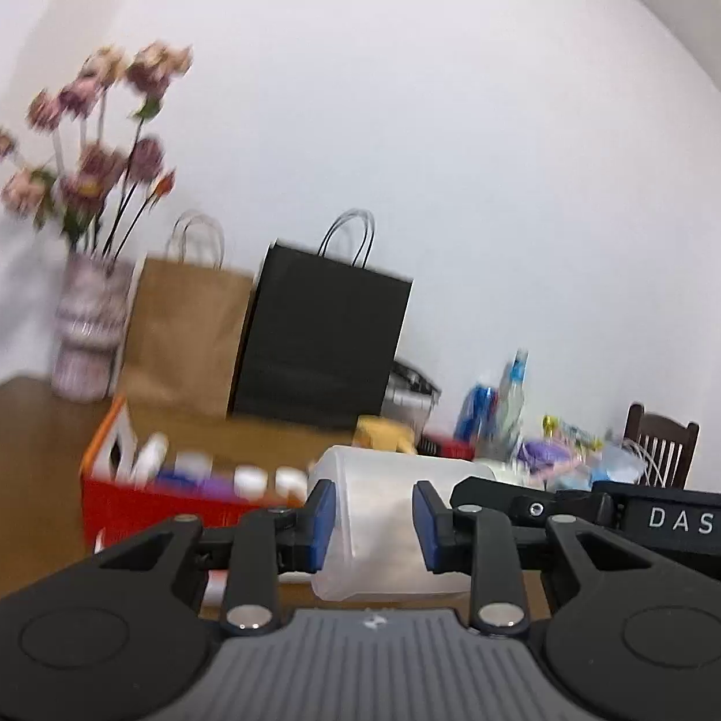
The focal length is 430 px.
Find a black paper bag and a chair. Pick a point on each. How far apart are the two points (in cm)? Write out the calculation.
Black paper bag: at (321, 341), depth ≈ 71.8 cm
Chair: at (661, 445), depth ≈ 113.9 cm
Offset in the image plane ≈ 103.1 cm
Depth offset = 113.9 − 71.8 = 42.1 cm
Straight-line distance = √(offset in the image plane² + depth offset²) = √(103.1² + 42.1²) = 111.4 cm
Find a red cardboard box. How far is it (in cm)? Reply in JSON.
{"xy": [160, 505], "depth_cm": 29.9}
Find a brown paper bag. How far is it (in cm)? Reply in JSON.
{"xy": [183, 341], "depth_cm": 67.9}
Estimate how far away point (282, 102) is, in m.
0.69
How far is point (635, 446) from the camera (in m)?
1.05
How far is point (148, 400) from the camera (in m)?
0.66
